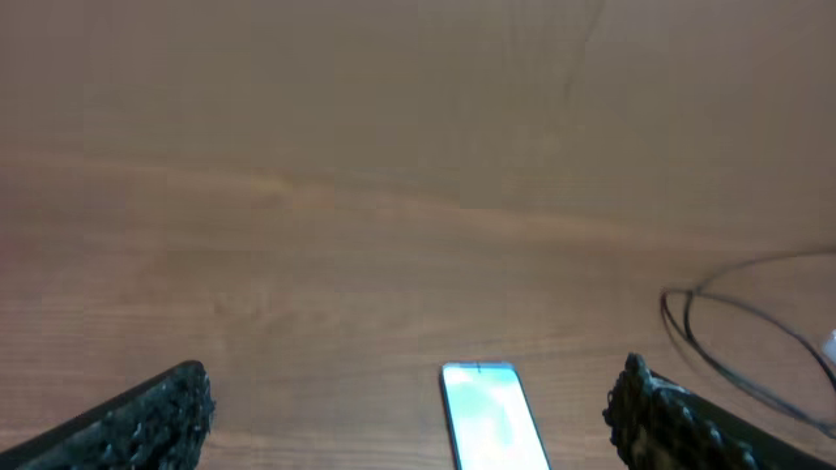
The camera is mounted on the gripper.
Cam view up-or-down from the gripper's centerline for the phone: down
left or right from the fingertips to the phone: right
